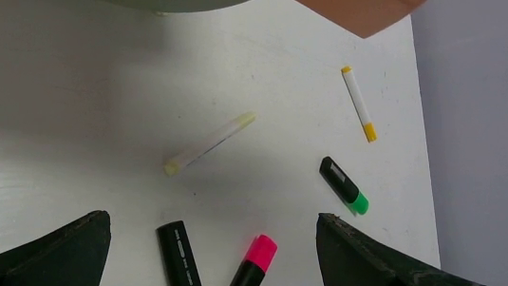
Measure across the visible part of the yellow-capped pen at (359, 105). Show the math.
True size ≈ 12.3 cm
Endpoints: (345, 66), (373, 141)
Size in the image = √((373 - 345)² + (141 - 66)²) = 80 px
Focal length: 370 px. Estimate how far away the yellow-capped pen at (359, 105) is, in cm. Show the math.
Distance from the camera = focal length · true size / size in the image = 370 · 12.3 / 80 = 56.9 cm
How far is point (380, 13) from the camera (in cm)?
18.4
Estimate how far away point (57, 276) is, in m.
0.10
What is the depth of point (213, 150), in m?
0.36
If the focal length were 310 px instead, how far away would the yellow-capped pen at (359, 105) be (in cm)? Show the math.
Distance from the camera = focal length · true size / size in the image = 310 · 12.3 / 80 = 47.7 cm
